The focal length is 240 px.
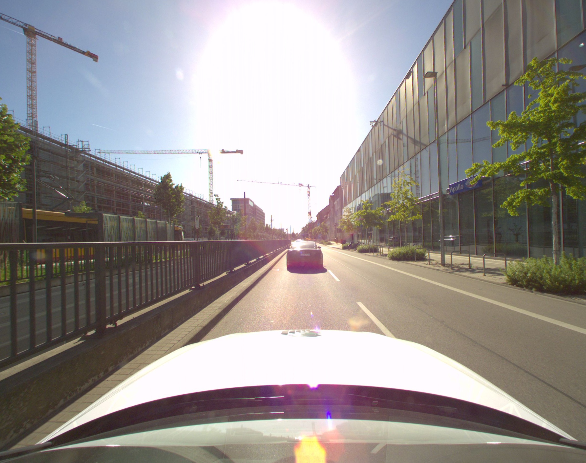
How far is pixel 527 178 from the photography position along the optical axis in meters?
7.44

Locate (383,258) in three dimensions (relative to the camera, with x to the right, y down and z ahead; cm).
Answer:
(683, 205, 1799)

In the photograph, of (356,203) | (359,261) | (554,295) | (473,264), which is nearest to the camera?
(554,295)

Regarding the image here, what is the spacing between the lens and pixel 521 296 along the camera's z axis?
19.9 feet

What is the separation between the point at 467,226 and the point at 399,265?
22.1 ft

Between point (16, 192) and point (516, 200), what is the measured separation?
1638 centimetres

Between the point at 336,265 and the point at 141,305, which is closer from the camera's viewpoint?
the point at 141,305

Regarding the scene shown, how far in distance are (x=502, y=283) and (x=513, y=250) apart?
11578 mm

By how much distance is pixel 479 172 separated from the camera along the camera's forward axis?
8.51 m

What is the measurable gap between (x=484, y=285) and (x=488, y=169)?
4146mm

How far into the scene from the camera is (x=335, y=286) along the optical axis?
24.7 ft

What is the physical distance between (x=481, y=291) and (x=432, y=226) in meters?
14.8

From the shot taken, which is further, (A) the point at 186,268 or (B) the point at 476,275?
(B) the point at 476,275

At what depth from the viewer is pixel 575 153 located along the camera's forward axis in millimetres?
7382

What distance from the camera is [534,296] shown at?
6.09 metres

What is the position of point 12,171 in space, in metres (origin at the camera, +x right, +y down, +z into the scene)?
(-8.80, -1.84, 7.75)

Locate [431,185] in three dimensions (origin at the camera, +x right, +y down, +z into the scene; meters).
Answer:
(11.67, -3.84, 20.09)

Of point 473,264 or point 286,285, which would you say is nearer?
point 286,285

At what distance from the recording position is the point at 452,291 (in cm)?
676

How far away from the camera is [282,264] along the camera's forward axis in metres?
14.9

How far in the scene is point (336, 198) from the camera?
7059 cm

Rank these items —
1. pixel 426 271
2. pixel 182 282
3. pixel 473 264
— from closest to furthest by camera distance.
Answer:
pixel 182 282 → pixel 426 271 → pixel 473 264

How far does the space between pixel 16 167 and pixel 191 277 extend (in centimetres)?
804
